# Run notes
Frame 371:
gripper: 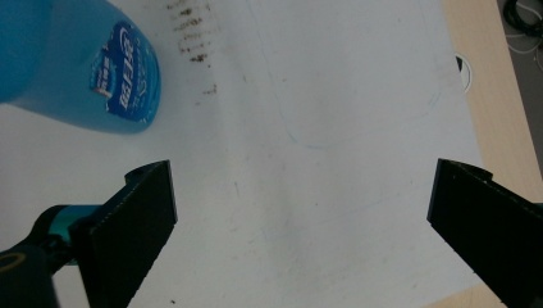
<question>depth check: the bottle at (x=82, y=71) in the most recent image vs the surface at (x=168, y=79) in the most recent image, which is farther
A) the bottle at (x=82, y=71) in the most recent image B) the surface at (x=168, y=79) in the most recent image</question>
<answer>B</answer>
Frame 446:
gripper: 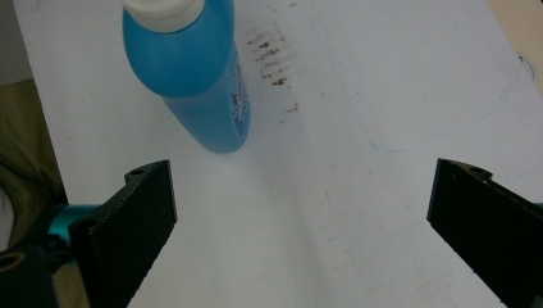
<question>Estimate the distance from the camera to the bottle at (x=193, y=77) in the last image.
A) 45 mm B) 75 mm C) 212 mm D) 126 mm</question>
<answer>D</answer>
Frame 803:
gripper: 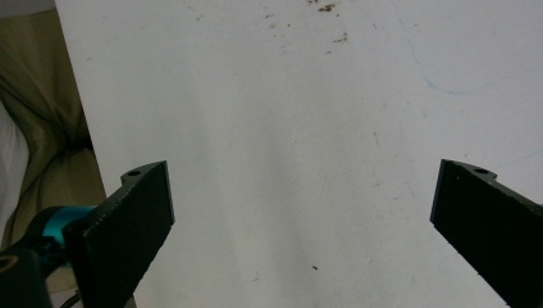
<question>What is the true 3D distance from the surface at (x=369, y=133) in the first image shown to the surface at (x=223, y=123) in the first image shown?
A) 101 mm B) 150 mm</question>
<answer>B</answer>
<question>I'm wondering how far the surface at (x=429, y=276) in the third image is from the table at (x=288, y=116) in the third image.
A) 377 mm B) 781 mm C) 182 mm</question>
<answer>C</answer>
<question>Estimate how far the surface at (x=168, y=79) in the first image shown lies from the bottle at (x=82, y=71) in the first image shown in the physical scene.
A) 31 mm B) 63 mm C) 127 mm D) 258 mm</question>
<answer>C</answer>
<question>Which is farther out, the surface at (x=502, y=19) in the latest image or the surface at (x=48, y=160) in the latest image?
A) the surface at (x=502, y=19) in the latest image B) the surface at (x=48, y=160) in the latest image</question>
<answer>B</answer>
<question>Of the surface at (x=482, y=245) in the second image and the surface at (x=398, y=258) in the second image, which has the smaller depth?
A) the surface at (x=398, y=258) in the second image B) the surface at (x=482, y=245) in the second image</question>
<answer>B</answer>
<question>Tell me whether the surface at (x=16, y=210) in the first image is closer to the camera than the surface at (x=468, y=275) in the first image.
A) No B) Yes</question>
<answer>B</answer>
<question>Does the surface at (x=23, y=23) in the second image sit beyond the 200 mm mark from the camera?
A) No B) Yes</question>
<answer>B</answer>
